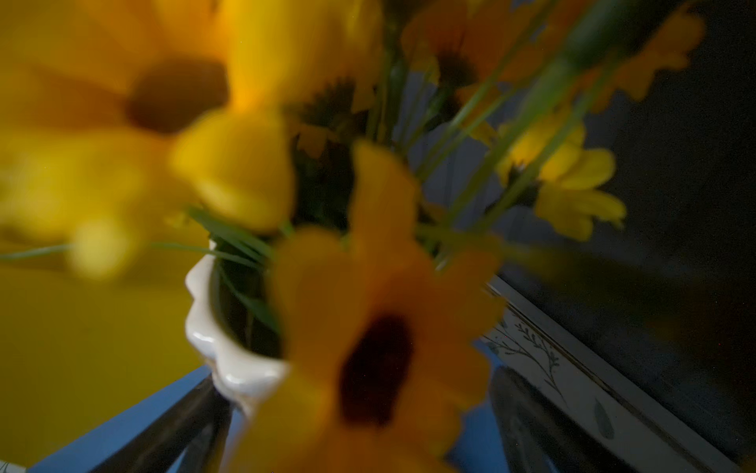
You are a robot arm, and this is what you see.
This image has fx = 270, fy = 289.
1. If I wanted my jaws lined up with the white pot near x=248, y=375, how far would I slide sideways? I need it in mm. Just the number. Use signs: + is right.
-30
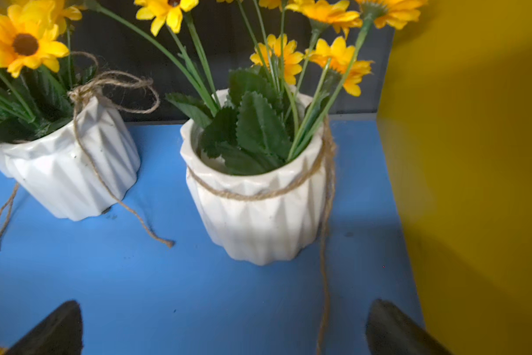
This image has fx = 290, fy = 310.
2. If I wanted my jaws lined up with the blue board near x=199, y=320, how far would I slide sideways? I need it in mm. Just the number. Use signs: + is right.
-21
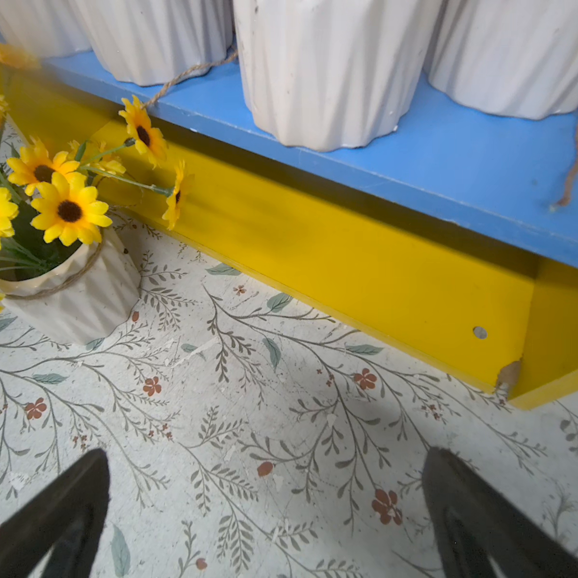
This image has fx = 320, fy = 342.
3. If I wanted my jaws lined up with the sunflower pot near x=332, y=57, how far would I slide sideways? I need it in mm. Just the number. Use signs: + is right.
+22
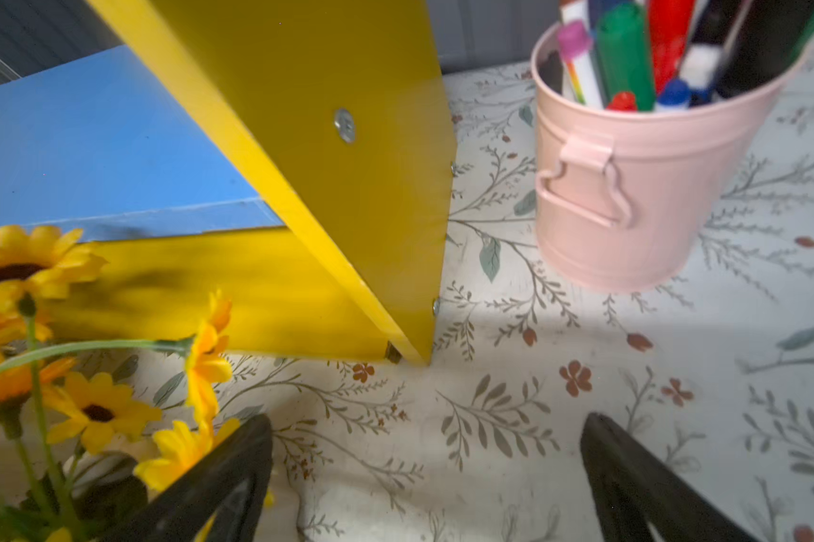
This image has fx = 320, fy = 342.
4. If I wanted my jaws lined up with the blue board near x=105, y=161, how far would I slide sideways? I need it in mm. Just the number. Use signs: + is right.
-162
